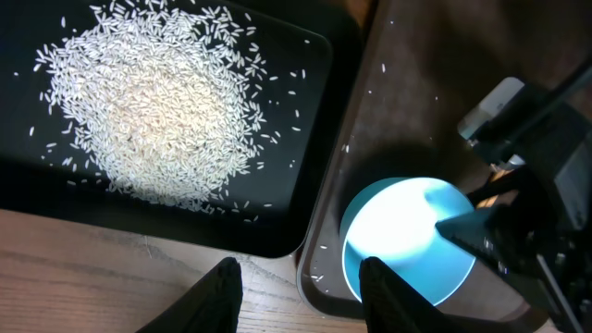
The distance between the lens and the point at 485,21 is 0.259 metres.
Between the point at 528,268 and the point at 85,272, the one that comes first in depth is the point at 528,268.
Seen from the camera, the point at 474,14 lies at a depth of 0.256 metres.
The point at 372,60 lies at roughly 0.249 metres from the camera.
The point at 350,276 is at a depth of 0.248 metres.
